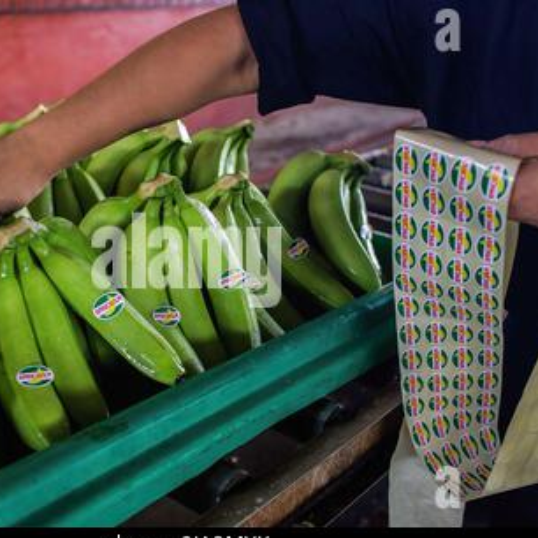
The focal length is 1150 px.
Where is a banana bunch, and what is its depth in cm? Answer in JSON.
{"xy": [50, 326], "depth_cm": 95.8}
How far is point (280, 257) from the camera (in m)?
1.160
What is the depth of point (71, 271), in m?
0.968
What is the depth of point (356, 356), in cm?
104.4
